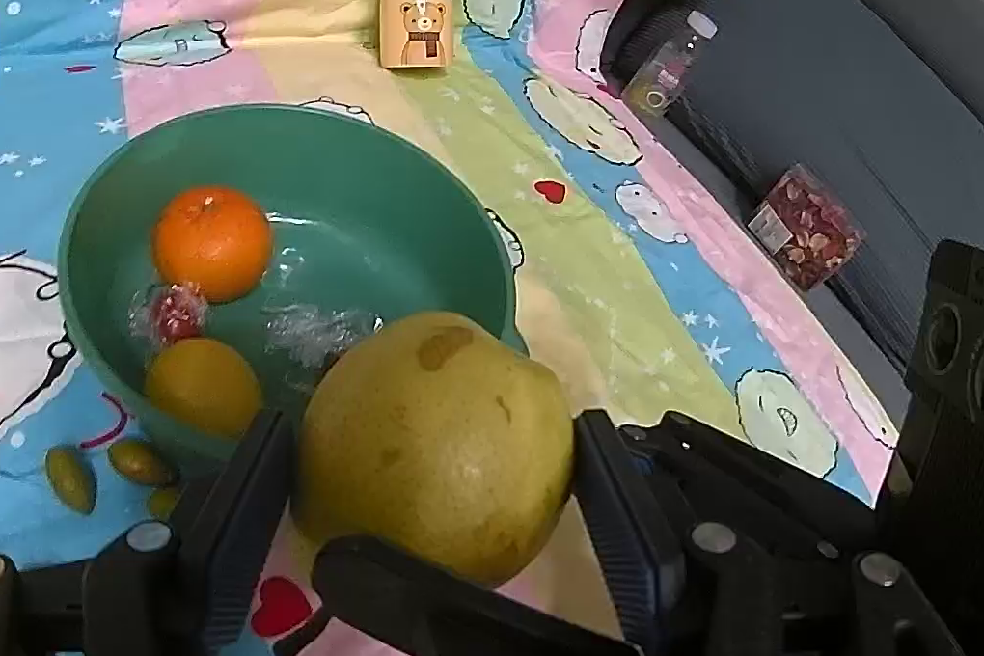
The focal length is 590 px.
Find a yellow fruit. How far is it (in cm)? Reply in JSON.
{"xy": [202, 385], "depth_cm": 22.1}
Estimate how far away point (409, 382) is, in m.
0.102
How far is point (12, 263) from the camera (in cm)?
26.5
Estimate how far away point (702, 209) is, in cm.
61.0
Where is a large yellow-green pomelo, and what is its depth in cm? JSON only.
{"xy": [438, 443], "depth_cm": 9.6}
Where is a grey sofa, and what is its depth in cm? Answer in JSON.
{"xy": [920, 76], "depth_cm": 59.8}
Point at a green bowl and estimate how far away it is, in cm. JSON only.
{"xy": [284, 124], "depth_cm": 31.2}
